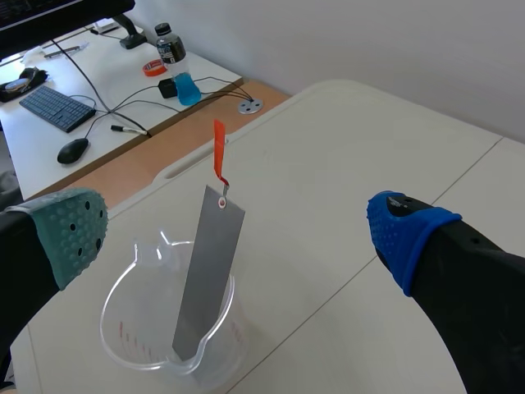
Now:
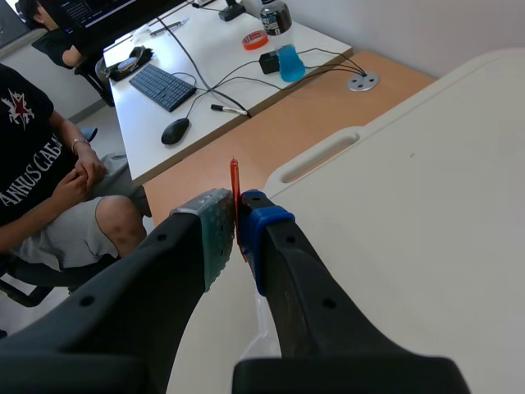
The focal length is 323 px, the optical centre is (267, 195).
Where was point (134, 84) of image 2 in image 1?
[26, 106]
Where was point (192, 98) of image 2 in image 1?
[91, 120]
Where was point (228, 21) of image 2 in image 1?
[129, 49]
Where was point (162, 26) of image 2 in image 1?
[58, 49]
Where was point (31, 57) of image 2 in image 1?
out of view
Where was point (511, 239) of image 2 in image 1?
[322, 201]
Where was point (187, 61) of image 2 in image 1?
[86, 85]
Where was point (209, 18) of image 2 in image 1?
[110, 45]
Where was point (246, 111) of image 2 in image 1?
[146, 131]
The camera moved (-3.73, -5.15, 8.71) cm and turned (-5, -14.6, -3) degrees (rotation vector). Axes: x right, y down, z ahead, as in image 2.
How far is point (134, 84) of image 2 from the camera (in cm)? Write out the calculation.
Match in image 1: (26, 106)
Lens distortion: small
With the camera's turn undone = (26, 106) rotated by (5, 14.6, 3) degrees = (136, 80)
Disparity in y = 80 - 84 = -4 px, too small to triangulate
Depth by eye ≈ 120.6 cm
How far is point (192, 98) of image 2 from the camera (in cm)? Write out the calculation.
Match in image 1: (91, 120)
Lens distortion: small
With the camera's turn undone = (91, 120) rotated by (5, 14.6, 3) degrees = (188, 92)
Disparity in y = 92 - 98 = -6 px, too small to triangulate
Depth by eye ≈ 100.0 cm
